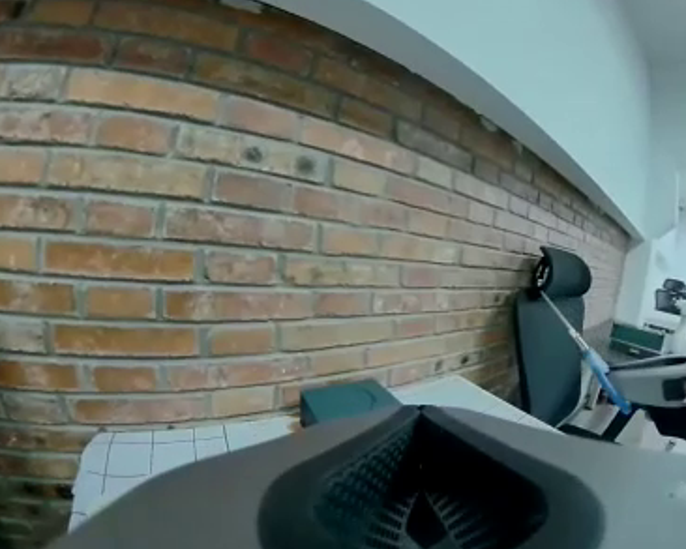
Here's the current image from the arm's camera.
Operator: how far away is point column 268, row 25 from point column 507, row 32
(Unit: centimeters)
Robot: 47.5 centimeters.
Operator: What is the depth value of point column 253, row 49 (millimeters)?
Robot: 382 millimeters.
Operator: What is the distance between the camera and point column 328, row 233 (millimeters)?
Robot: 500 millimeters.
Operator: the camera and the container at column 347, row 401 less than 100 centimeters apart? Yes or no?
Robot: Yes.
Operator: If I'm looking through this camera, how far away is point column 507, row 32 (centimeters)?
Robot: 41.6 centimeters.
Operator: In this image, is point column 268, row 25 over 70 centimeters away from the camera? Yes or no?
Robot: No.
